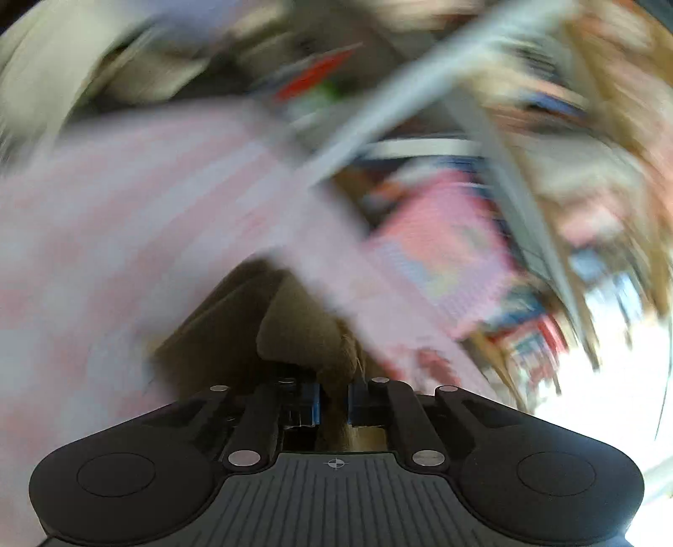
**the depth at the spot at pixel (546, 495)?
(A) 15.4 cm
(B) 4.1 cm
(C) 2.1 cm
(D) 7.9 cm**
(B) 4.1 cm

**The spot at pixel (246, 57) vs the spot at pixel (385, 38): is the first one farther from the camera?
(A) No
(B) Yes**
(A) No

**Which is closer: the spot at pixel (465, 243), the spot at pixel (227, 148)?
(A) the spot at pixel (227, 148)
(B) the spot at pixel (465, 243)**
(A) the spot at pixel (227, 148)

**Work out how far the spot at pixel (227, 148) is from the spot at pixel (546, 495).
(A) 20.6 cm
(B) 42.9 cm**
(B) 42.9 cm

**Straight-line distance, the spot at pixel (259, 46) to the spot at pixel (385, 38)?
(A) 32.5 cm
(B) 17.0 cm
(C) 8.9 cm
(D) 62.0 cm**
(A) 32.5 cm

